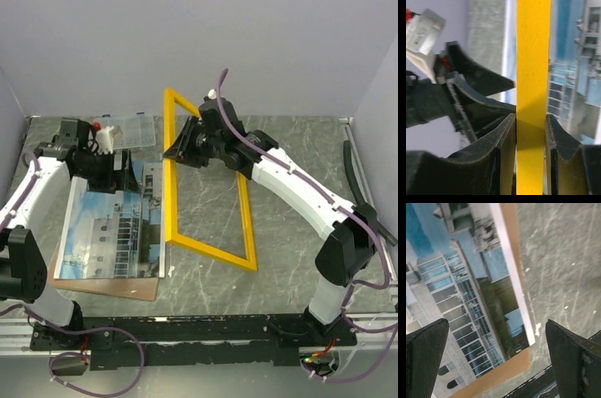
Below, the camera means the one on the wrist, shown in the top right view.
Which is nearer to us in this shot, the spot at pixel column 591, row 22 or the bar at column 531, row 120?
the bar at column 531, row 120
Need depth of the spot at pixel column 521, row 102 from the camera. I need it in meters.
around 0.128m
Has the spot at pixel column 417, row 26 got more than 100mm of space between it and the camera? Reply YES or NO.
YES
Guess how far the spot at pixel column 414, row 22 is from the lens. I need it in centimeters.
around 21.3cm
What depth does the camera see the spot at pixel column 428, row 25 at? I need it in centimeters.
around 21.8cm
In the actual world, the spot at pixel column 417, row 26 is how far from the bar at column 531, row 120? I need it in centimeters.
around 15.9cm
